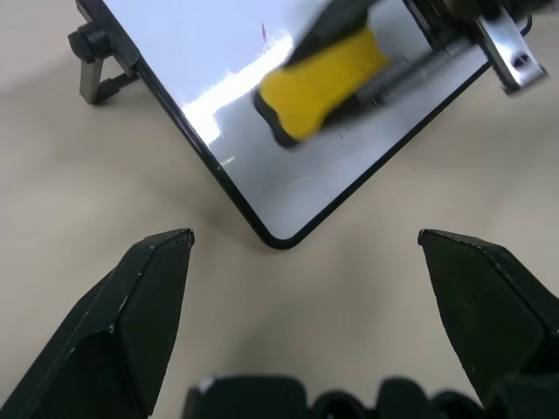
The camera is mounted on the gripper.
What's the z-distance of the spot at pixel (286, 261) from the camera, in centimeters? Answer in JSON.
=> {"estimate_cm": 16.1}
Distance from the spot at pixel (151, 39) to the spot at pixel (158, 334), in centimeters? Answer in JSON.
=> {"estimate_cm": 12.5}
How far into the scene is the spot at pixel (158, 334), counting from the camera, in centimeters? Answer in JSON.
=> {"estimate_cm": 7.4}
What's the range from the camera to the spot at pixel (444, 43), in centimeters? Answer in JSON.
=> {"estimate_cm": 14.5}
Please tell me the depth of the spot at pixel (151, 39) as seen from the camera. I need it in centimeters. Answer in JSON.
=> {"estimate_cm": 14.5}
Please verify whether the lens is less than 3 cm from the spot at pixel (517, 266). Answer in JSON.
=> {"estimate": false}
